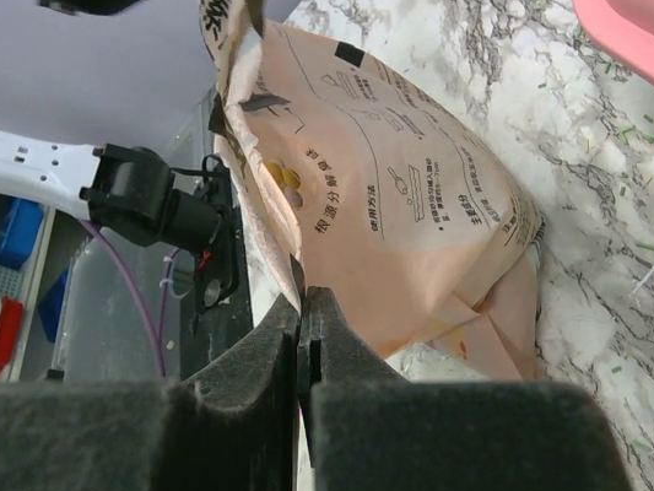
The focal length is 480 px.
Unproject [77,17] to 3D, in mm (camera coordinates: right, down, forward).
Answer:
(-329, -301, 626)

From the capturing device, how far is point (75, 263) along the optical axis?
39.66 inches

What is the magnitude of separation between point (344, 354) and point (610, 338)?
0.20 metres

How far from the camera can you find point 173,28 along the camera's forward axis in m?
0.66

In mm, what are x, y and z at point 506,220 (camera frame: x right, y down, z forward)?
(84, -12, 227)

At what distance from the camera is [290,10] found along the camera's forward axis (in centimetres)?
65.5

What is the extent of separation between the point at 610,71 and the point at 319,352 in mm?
279

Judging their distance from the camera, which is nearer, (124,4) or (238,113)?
(238,113)

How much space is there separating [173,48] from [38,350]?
204.8cm

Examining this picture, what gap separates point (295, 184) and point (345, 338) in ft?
0.27

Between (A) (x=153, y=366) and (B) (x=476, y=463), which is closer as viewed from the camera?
(B) (x=476, y=463)

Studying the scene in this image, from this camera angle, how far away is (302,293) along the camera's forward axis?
12.7cm

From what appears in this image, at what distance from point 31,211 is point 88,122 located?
173.9 centimetres

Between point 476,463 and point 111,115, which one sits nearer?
point 476,463

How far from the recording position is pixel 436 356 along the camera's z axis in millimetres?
304

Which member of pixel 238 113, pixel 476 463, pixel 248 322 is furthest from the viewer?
pixel 248 322

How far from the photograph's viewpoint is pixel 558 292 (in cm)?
26.0

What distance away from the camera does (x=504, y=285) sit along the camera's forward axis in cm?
25.8

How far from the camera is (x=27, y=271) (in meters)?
2.13

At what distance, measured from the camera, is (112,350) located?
0.70 meters

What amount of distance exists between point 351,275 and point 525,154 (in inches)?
7.32

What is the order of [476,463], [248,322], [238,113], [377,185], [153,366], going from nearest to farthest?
[476,463] → [238,113] → [377,185] → [248,322] → [153,366]

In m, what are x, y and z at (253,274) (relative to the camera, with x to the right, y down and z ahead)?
(-0.074, 0.029, 0.490)
